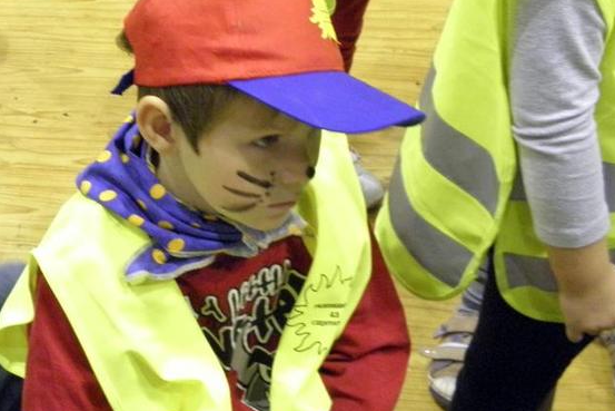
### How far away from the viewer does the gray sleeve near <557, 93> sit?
151 cm

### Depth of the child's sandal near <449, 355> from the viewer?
211 cm

